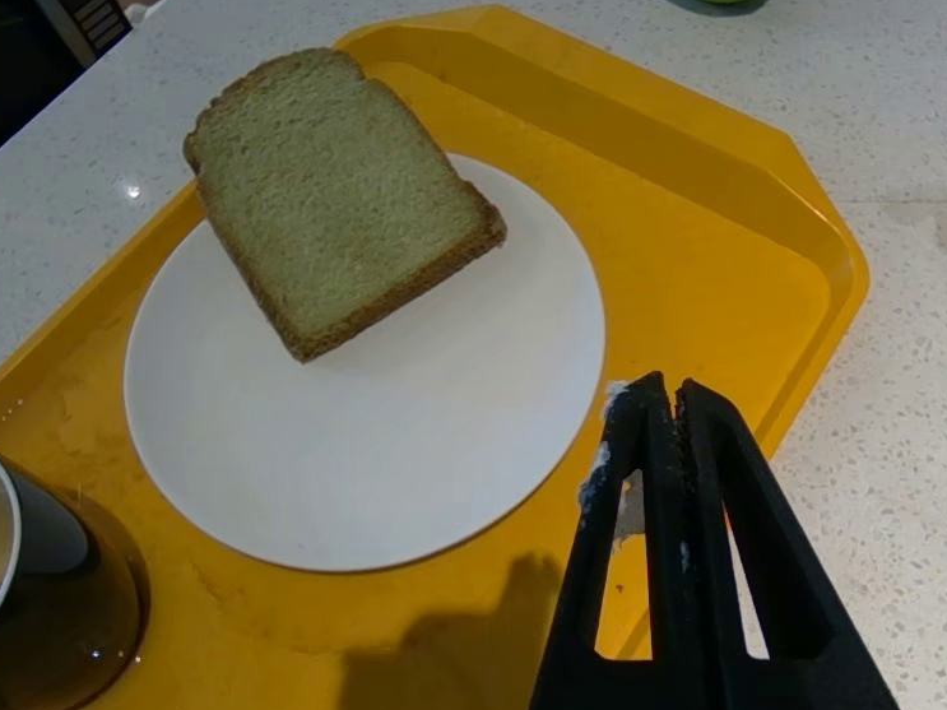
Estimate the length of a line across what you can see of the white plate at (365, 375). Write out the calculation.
Actual size ≈ 19.7 cm
Opposite edges: (133, 438), (603, 312)
Apparent size = sqrt((603 - 133)^2 + (438 - 312)^2) = 487 px
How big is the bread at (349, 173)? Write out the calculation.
Actual size ≈ 10.0 cm
Opposite edges: (229, 253), (422, 126)
Apparent size = sqrt((422 - 229)^2 + (253 - 126)^2) = 231 px
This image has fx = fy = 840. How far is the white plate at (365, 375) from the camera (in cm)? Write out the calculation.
Distance from the camera = focal length * actual size / apparent size = 840 * 19.7 / 487 = 34.0 cm
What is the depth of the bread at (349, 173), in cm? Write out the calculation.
Distance from the camera = focal length * actual size / apparent size = 840 * 10.0 / 231 = 36.4 cm
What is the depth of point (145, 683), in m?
0.31
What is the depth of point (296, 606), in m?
0.32
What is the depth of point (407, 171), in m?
0.36
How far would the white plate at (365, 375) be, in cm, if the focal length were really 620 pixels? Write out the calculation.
Distance from the camera = focal length * actual size / apparent size = 620 * 19.7 / 487 = 25.1 cm
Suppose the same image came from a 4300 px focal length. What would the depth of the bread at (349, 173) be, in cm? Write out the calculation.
Distance from the camera = focal length * actual size / apparent size = 4300 * 10.0 / 231 = 186.1 cm
